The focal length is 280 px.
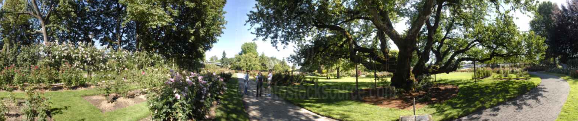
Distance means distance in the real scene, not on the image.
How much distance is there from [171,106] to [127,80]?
4.17 m

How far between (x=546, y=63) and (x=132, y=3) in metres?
41.9

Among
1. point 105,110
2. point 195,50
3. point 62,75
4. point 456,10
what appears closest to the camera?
point 105,110

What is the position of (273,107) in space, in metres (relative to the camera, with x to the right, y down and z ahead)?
(-0.56, 1.92, 11.60)

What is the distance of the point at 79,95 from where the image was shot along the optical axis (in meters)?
9.94

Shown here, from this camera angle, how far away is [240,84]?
22476 mm

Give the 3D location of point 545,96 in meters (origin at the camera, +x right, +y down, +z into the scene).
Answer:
(9.83, 1.37, 9.73)

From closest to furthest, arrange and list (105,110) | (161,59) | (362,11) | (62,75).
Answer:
(105,110), (62,75), (362,11), (161,59)

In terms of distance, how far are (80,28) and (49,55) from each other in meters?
12.8

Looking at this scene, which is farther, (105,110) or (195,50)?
(195,50)

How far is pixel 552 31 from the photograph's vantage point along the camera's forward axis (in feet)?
101

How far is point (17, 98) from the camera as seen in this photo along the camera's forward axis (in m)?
8.84

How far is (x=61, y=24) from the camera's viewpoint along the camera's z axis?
80.1 feet

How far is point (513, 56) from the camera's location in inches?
594

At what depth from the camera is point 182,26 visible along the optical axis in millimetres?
24589

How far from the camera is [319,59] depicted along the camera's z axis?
17760 millimetres

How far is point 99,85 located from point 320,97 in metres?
9.71

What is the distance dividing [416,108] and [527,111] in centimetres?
377

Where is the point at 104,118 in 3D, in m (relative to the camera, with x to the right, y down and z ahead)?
(-4.72, 1.51, 7.72)

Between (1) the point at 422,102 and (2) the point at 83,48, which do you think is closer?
(1) the point at 422,102

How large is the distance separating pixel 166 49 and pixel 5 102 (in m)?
19.3

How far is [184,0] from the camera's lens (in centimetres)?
2402

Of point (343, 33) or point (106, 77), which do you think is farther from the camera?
point (343, 33)
